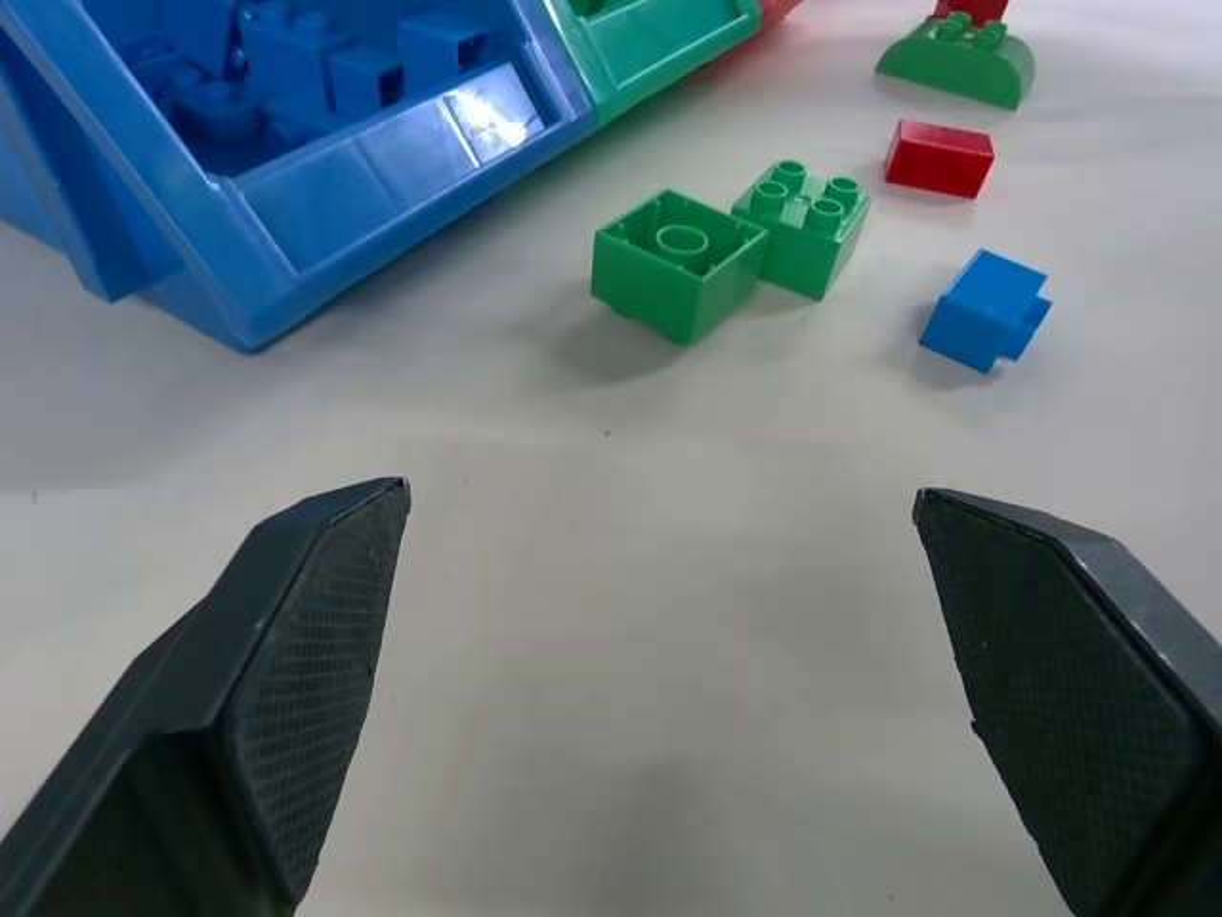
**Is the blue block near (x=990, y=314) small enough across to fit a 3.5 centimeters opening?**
yes

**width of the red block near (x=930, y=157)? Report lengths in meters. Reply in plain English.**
The red block near (x=930, y=157) is approximately 0.021 meters in width.

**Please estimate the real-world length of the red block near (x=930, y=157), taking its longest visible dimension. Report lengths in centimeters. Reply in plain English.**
At full length, the red block near (x=930, y=157) measures close to 3.3 centimeters.

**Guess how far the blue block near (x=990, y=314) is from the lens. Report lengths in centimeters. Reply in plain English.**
The z-distance from the camera to the blue block near (x=990, y=314) is 18.4 centimeters.

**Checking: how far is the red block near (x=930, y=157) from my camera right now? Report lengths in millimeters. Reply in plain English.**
The red block near (x=930, y=157) has a depth from the camera of 251 millimeters.

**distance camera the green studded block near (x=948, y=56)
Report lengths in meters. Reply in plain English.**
Measured from the camera, the green studded block near (x=948, y=56) is 0.314 meters away.

